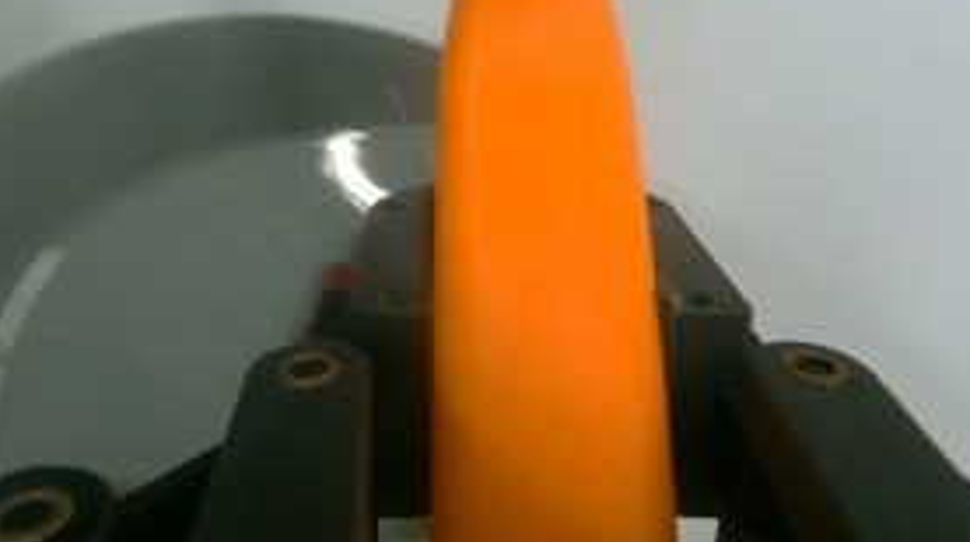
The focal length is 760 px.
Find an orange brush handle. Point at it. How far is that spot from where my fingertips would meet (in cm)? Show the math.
Where the fingertips would meet: pixel (506, 264), depth ≈ 11.2 cm
Orange brush handle: pixel (555, 494), depth ≈ 7.0 cm
Ahead = object depth − fingertip depth = 7.0 − 11.2 = -4.2 cm
Right of the fingertips ≈ 0.1 cm
Down from the fingertips ≈ 1.8 cm
Distance = √(ahead² + right² + down²) = √((-4.2)² + 0.1² + 1.8²) = 4.6 cm
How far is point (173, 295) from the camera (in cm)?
19.0
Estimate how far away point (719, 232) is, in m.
0.19
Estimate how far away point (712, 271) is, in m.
0.09
